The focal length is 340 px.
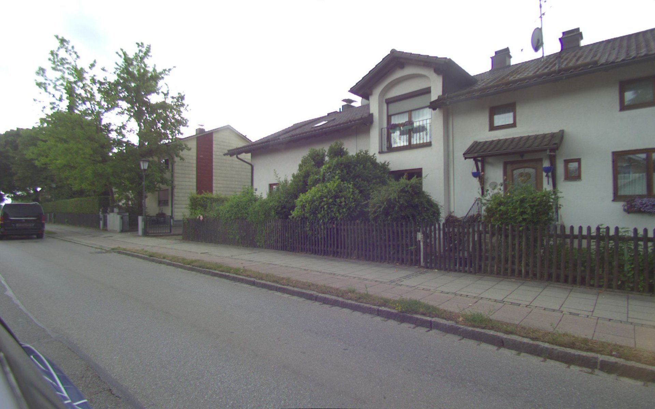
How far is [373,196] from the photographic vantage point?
912 cm

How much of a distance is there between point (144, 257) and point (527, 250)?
33.4 feet

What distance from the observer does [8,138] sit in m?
48.0

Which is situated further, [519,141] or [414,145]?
[414,145]

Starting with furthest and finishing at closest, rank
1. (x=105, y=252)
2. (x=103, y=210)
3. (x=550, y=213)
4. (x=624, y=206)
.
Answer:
(x=103, y=210), (x=105, y=252), (x=624, y=206), (x=550, y=213)

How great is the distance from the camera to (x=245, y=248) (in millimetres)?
12027

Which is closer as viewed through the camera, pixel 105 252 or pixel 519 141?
pixel 519 141

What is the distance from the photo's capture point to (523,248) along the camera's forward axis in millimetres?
6529

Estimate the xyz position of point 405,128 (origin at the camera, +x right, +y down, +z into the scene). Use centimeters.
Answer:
(305, -270, 1260)

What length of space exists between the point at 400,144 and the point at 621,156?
262 inches

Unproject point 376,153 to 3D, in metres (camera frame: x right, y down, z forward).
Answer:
(2.13, -1.91, 13.42)

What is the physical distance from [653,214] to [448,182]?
516 centimetres

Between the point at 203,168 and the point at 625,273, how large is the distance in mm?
27802

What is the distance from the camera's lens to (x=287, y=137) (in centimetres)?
1718

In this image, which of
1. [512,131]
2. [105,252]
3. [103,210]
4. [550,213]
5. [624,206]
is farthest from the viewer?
[103,210]

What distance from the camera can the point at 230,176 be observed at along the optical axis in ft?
100

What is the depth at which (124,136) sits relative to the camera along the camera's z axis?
21501mm

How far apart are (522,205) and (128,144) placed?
26.9 m

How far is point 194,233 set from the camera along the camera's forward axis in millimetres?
14989

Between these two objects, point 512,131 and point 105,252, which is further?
point 105,252

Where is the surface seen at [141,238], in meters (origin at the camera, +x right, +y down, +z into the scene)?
(-9.79, 1.82, 18.44)

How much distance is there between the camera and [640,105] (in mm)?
8545

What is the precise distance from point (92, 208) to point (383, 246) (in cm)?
2512
